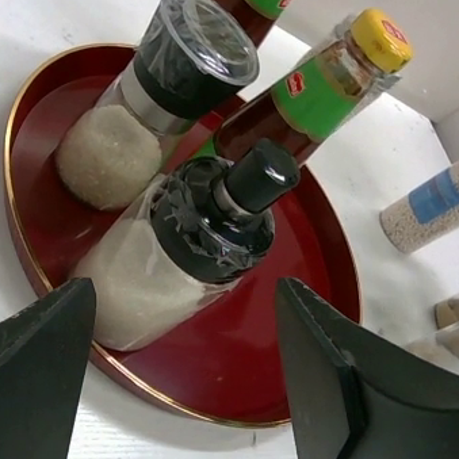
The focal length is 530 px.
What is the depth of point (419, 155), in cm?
77.2
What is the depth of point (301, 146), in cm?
28.3
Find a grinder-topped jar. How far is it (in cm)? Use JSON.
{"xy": [191, 243], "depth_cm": 22.4}
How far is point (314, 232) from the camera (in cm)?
47.9
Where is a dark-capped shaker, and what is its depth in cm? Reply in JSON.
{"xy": [163, 88], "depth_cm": 26.6}
